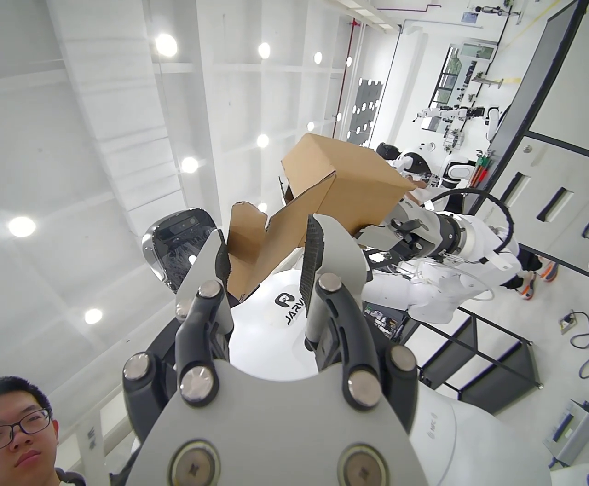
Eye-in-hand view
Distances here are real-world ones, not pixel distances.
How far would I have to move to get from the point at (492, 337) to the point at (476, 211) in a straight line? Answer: 1873 millimetres
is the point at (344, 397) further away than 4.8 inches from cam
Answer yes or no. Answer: no
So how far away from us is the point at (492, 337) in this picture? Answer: 1877 millimetres
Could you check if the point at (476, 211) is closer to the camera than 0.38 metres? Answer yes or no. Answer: no
